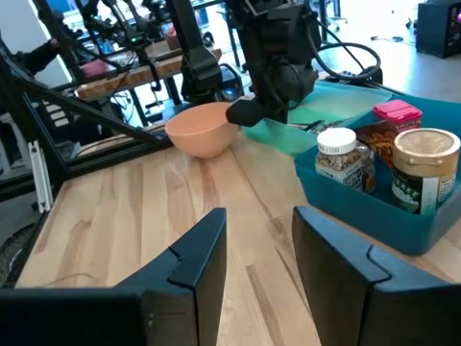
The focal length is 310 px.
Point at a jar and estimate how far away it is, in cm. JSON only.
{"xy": [338, 157], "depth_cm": 36.2}
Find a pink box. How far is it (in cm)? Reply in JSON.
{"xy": [396, 111], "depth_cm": 44.3}
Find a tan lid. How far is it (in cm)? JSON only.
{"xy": [425, 147], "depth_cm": 31.2}
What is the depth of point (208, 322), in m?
0.075
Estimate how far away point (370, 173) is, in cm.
39.2
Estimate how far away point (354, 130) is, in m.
0.396
